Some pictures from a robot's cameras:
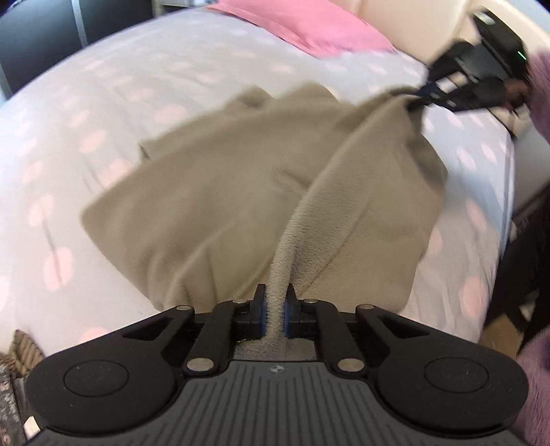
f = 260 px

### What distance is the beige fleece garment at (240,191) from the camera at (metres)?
0.227

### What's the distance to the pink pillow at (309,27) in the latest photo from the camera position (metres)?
0.552

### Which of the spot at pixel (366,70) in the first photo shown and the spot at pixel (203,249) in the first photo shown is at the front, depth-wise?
spot at pixel (203,249) in the first photo shown

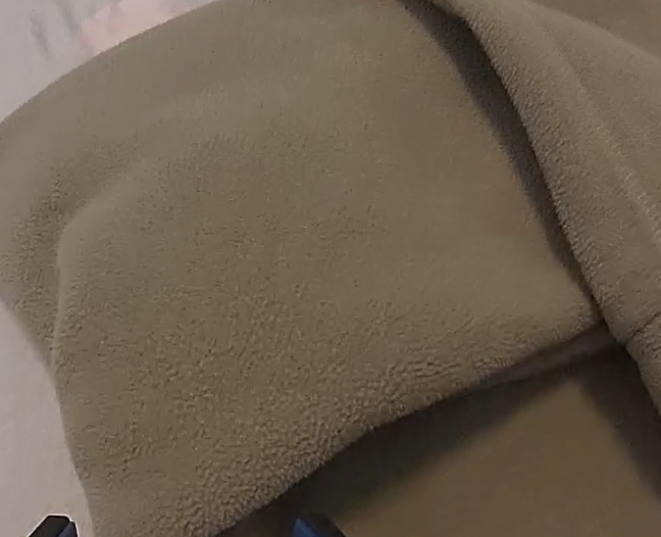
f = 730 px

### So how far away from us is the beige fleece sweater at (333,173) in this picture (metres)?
0.234

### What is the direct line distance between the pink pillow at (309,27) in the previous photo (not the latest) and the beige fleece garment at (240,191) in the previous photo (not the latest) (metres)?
0.639

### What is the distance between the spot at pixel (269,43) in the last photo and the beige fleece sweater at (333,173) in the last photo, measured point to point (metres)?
0.068

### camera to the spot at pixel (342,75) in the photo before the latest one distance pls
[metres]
0.449

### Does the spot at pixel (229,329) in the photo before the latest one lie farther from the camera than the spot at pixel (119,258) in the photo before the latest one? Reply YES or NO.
NO

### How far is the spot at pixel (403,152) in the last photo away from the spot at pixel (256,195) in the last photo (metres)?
0.055

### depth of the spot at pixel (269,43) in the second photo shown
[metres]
0.268

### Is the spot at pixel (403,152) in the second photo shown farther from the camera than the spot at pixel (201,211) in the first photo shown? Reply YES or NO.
YES

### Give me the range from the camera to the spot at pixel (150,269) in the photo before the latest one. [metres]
0.191

